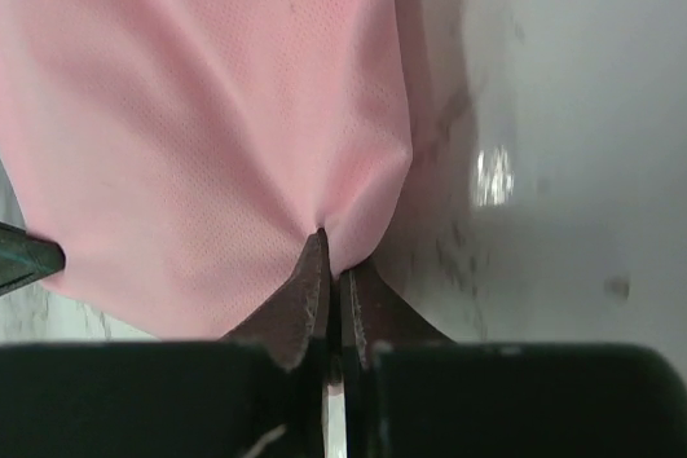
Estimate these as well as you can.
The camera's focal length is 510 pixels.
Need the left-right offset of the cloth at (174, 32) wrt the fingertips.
left: 56 mm

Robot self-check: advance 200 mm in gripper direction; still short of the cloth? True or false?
false

